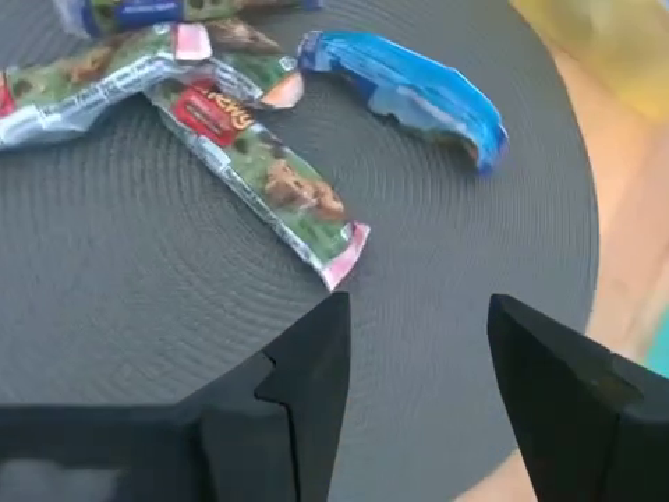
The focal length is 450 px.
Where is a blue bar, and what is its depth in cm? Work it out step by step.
Pixel: (404, 85)
Endpoints: (309, 33), (506, 141)
Size in the image = sqrt((506 - 309)**2 + (141 - 33)**2) = 225 px
True size ~ 12.6 cm
Distance from the camera = focal length * true size / size in the image = 450 * 12.6 / 225 = 25.2 cm
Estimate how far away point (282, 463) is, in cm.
6.2
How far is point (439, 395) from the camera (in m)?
0.24
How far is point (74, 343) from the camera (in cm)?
20.1
